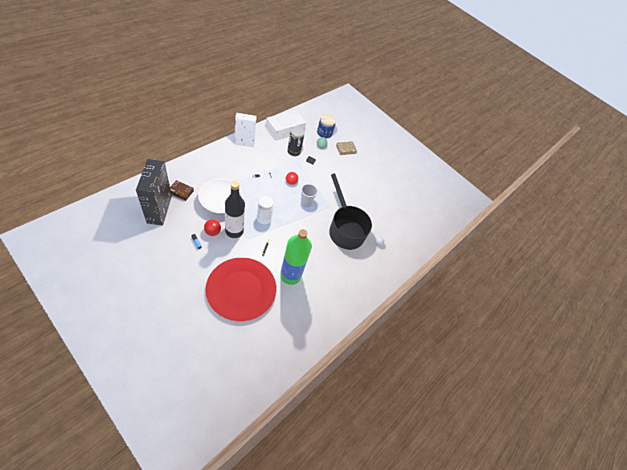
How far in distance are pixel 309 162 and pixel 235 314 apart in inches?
33.65

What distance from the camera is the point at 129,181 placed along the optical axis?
1.592m

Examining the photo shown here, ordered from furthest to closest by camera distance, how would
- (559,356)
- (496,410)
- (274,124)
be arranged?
(559,356) > (496,410) > (274,124)

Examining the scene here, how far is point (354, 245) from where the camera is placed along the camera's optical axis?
1579 mm

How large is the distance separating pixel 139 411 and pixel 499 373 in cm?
200.4

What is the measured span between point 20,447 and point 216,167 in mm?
1503

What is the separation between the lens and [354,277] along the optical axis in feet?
5.046

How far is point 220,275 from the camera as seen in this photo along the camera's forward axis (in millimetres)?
1422

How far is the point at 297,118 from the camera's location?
75.02 inches

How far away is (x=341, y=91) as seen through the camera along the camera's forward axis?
2.207 meters

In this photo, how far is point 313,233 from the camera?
1.620 metres

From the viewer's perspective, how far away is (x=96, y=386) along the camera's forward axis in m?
1.158

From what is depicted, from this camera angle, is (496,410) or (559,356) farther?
(559,356)

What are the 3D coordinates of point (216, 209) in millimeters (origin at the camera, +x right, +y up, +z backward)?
(-414, 110, -1587)

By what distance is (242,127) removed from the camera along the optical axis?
1.727m

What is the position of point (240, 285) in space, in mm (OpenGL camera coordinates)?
(-279, -193, -1422)

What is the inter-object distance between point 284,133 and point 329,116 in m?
0.246

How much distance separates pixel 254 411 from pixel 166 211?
0.854 m

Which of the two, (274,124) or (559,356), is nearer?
(274,124)

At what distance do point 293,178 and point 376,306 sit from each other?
679mm

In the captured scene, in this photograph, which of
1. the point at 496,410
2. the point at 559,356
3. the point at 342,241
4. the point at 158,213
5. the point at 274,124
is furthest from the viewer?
the point at 559,356

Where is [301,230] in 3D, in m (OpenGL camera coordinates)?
(-0.040, 0.017, -1.239)
